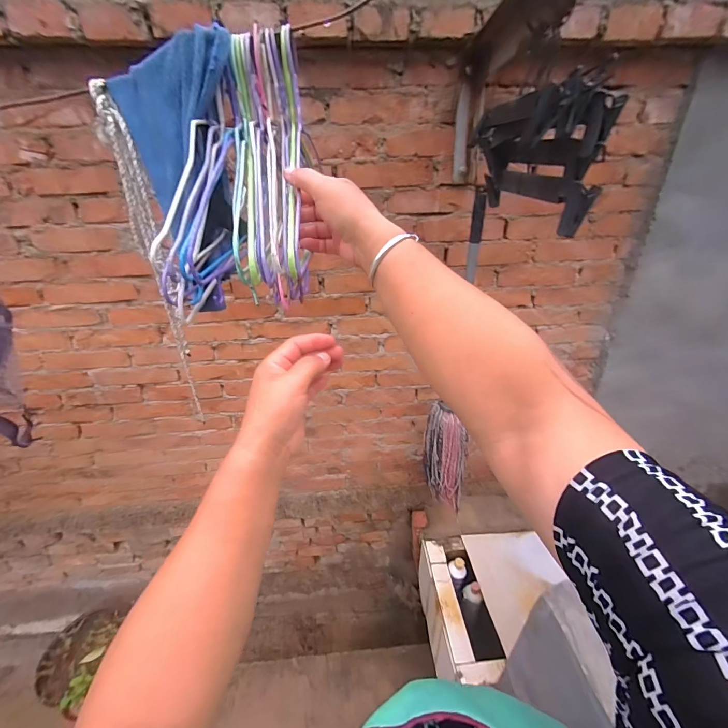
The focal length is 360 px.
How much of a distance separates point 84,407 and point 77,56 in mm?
906

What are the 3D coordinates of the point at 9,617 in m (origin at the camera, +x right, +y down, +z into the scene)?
(-1.414, 1.012, 1.414)

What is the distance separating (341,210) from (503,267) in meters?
0.803

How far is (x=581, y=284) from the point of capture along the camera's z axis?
1041mm

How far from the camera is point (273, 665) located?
3.893 feet

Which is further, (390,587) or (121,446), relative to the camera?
(390,587)

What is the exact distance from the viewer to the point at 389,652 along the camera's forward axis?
1.257 metres

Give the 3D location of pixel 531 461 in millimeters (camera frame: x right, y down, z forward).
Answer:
(107, 62, 226)

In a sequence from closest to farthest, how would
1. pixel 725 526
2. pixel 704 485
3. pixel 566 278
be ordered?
pixel 725 526 < pixel 566 278 < pixel 704 485

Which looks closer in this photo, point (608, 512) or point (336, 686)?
point (608, 512)

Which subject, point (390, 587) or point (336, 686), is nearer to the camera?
point (336, 686)

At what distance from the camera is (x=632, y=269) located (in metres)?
1.016

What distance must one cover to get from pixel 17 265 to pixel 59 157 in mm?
299

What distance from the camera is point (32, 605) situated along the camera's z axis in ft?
4.729

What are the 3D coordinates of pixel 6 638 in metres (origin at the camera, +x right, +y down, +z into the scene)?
(-1.425, 1.093, 1.415)

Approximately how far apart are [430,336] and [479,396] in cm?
6.1

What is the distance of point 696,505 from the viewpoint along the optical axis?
0.174 meters

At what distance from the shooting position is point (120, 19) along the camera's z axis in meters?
0.657

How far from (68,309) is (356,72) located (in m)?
0.948

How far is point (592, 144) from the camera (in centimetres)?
37.7

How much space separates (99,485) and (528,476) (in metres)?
1.588

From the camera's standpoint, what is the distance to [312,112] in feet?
2.582

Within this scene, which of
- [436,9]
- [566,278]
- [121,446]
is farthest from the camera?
[121,446]
